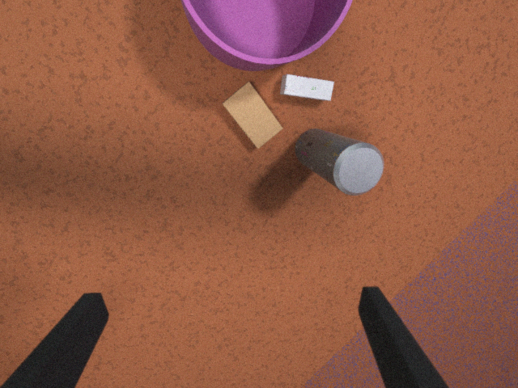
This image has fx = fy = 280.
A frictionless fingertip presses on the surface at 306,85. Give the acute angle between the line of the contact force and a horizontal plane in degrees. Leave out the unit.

90

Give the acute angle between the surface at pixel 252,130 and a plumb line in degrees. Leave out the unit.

90

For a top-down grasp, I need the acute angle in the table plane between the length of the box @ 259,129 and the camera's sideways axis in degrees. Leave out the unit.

52

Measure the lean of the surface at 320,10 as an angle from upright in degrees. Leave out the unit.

2

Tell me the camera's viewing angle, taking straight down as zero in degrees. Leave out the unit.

22

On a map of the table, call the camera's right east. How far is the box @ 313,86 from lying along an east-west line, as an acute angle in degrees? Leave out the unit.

7

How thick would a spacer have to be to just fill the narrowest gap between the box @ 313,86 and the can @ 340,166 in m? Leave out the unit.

0.04

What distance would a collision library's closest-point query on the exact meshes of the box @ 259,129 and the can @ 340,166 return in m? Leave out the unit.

0.03

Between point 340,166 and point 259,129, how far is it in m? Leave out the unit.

0.13

